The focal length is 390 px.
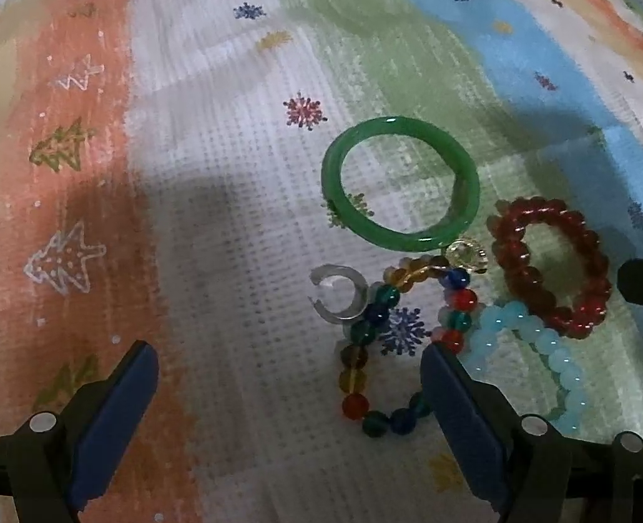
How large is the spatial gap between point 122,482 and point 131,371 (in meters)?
0.060

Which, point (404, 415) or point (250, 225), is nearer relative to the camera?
point (404, 415)

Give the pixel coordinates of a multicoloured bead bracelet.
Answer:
(398,340)

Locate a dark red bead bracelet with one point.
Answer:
[554,264]

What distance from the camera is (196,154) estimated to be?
0.565 ft

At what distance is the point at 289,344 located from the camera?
0.142 m

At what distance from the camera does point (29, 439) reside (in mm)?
57

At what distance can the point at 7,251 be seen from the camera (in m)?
0.142

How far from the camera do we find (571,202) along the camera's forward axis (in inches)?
7.25

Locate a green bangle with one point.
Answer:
[400, 183]

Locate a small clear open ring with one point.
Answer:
(336, 293)

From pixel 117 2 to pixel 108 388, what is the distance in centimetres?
31.0

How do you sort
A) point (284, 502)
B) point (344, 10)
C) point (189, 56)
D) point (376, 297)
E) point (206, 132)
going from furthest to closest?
point (344, 10) > point (189, 56) > point (206, 132) > point (376, 297) > point (284, 502)

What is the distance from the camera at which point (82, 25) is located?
0.215 meters

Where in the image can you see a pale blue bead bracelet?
(535, 352)

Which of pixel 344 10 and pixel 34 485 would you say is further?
pixel 344 10

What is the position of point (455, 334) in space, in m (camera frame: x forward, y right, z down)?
(0.146, 0.054, 0.029)

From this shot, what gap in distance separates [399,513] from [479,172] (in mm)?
162

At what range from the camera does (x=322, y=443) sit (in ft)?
0.416

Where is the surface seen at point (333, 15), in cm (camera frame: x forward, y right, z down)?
(23.1, 1.1, -17.2)

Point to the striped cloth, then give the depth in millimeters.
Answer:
[219,52], 205 millimeters

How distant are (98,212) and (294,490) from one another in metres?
0.145

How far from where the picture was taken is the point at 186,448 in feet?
0.394
